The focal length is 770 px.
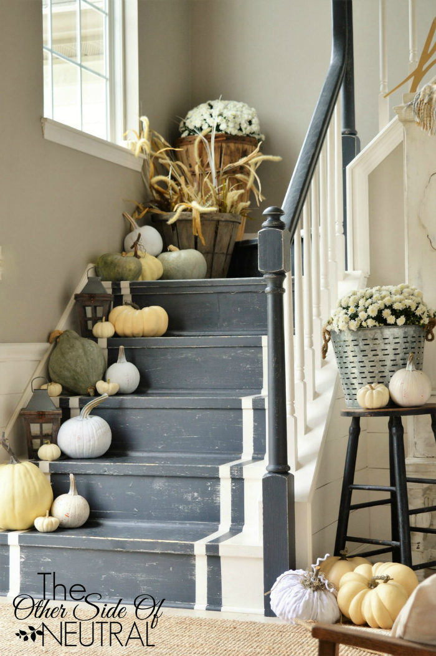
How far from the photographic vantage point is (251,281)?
3354mm

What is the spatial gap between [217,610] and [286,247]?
1147 mm

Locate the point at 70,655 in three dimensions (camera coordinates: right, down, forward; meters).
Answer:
(-0.39, 0.87, 2.04)

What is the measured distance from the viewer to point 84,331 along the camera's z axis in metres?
3.45

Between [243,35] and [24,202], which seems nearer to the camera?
[24,202]

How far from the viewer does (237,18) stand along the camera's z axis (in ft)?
15.6

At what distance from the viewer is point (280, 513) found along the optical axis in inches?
92.3

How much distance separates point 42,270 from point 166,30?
6.60 feet

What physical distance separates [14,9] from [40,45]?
0.20 m

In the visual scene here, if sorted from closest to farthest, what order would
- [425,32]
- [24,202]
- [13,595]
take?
1. [13,595]
2. [24,202]
3. [425,32]

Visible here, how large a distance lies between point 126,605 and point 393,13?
354 cm

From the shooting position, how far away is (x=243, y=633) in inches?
85.1

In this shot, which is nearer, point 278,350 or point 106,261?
point 278,350

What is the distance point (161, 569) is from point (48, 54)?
2.57m

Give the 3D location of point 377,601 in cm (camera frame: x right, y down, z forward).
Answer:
(46, 78, 219)

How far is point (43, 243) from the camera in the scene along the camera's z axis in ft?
10.9

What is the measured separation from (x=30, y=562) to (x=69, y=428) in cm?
51

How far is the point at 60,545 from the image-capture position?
2.51m

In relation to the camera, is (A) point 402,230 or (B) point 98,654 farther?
(A) point 402,230

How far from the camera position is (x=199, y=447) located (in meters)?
2.85

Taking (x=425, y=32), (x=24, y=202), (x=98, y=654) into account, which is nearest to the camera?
(x=98, y=654)

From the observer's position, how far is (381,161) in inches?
128

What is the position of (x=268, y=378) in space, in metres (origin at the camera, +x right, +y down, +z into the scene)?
(0.16, 0.16, 2.39)
